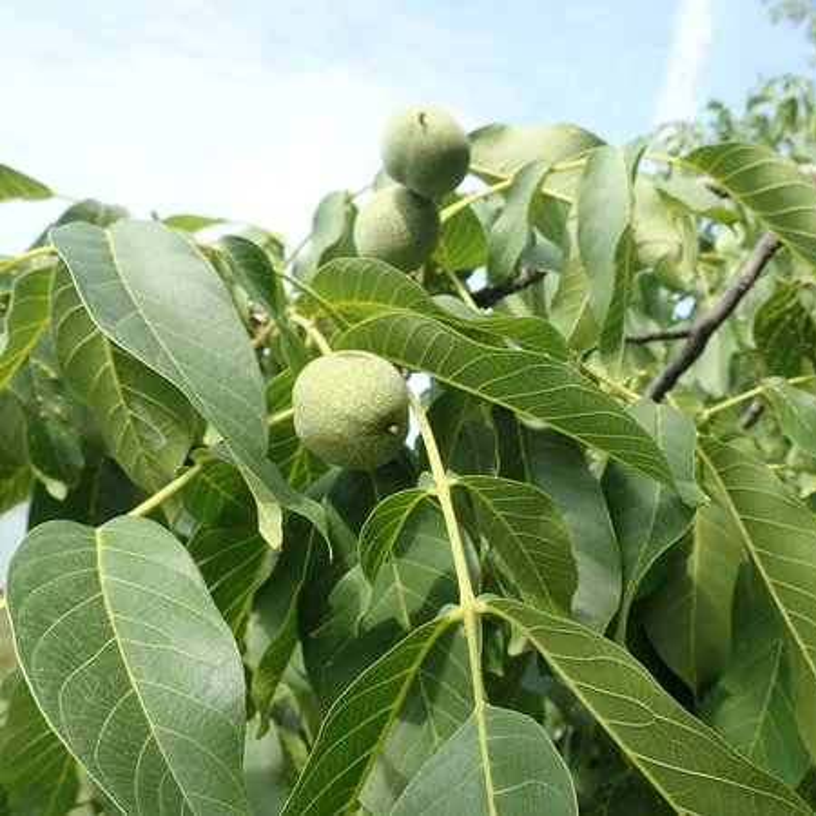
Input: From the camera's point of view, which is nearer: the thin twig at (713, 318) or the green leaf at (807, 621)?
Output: The nearer one is the green leaf.
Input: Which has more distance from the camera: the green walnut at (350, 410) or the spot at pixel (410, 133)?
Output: It's the spot at pixel (410, 133).
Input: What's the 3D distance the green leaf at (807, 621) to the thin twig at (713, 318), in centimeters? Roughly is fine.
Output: Roughly 26 centimeters in a straight line.
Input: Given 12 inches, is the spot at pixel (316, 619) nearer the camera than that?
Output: No.
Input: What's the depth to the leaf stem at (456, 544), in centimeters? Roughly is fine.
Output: I'd say 50 centimeters.
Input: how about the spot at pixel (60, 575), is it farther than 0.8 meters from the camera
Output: No.
